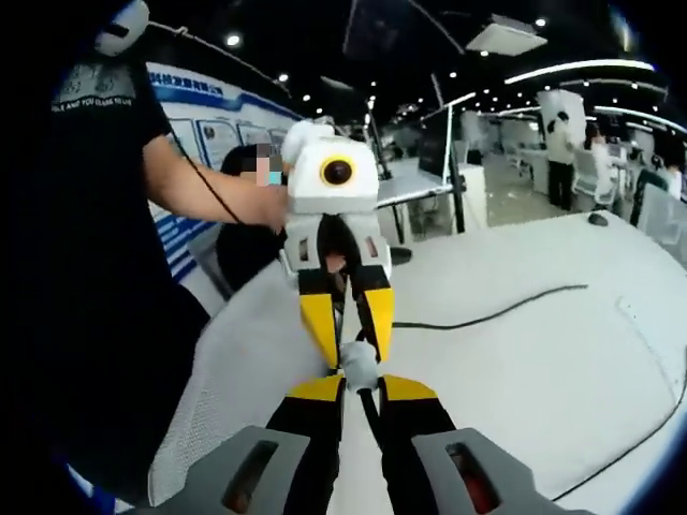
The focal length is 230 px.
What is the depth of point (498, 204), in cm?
266.3
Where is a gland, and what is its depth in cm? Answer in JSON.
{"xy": [360, 366], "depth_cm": 11.3}
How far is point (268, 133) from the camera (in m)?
2.406
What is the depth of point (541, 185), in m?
2.580
